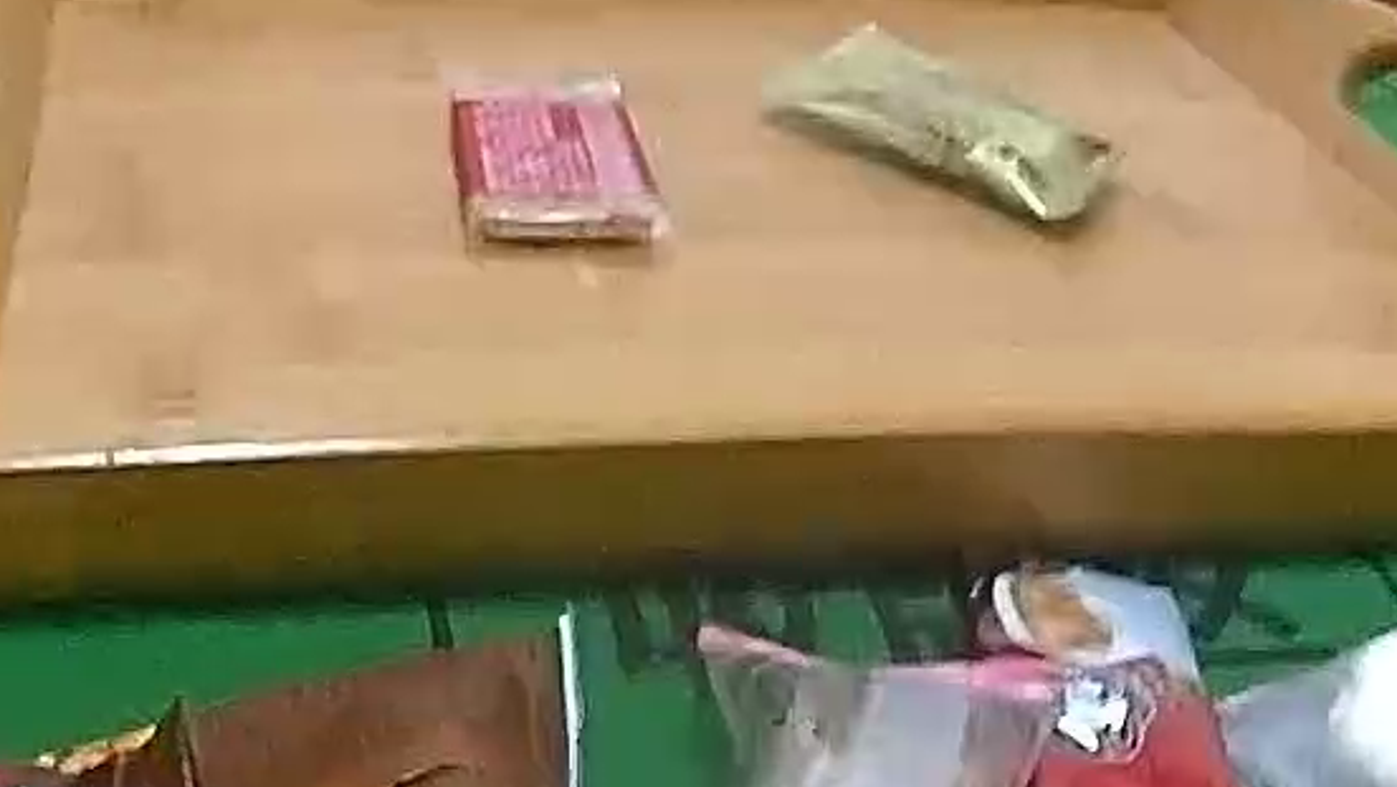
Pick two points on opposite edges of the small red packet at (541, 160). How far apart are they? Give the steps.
Physical size ≈ 3.7 cm
Edge pixels: (454, 160), (646, 160)
Apparent size = 646 − 454 = 192 px
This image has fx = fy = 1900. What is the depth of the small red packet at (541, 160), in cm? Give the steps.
Distance from the camera = focal length × physical size ÷ apparent size = 1900 × 3.7 ÷ 192 = 36.6 cm
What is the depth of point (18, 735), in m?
0.245
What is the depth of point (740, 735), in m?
0.217
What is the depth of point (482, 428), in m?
0.257
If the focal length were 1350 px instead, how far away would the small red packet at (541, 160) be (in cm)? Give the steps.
Distance from the camera = focal length × physical size ÷ apparent size = 1350 × 3.7 ÷ 192 = 26.0 cm
